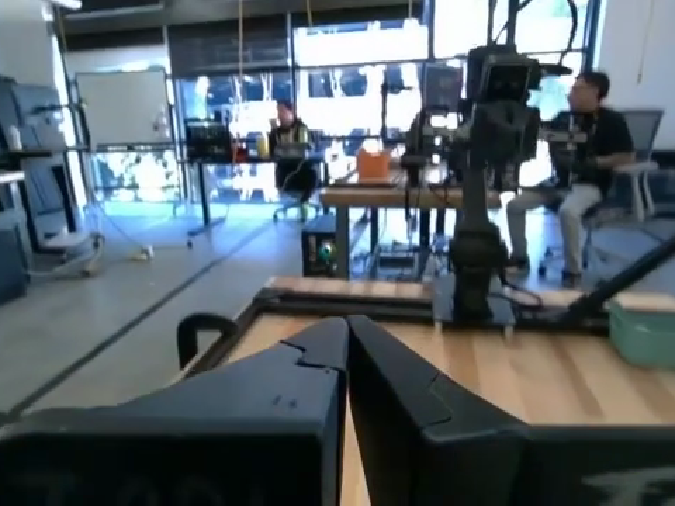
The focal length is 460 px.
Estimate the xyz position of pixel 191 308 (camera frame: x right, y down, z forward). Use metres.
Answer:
(-0.968, 0.368, 2.950)

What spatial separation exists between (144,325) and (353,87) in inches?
120.02

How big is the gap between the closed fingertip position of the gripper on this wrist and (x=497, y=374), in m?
0.58

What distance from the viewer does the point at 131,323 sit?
2745 mm

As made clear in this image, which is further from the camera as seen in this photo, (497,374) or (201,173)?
(201,173)

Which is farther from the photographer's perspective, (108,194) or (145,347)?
(108,194)

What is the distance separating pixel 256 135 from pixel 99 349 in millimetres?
2655

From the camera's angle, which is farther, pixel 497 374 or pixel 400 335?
pixel 400 335

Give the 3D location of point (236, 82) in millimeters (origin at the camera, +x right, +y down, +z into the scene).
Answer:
(-1049, -1773, 4663)

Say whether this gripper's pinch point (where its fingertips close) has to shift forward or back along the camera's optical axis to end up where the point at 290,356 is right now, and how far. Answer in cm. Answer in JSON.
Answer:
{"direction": "back", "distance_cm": 2.9}

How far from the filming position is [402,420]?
0.209ft

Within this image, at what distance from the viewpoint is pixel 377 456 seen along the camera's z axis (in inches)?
3.07

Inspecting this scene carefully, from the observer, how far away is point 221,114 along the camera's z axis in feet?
15.18

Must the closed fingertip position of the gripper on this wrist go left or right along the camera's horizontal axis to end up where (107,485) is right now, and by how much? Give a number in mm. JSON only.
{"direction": "left", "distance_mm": 20}

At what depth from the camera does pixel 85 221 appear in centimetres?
455.4

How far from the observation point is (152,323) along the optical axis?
2745 millimetres

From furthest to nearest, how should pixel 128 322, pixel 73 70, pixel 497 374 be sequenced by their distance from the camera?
pixel 73 70 → pixel 128 322 → pixel 497 374

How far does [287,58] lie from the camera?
179.77 inches

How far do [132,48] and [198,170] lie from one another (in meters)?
1.54

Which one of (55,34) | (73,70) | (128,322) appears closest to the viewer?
(128,322)

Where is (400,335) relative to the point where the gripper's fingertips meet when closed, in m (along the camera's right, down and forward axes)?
(0.097, 0.111, 0.626)

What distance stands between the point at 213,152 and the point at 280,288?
3920 mm

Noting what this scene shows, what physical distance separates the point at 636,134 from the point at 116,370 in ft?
11.60

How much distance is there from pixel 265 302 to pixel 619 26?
446.1cm

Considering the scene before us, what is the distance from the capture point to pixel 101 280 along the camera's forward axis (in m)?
3.46

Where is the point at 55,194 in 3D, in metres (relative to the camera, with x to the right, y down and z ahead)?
(-2.606, -0.541, 3.997)

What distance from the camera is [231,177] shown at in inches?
190.39
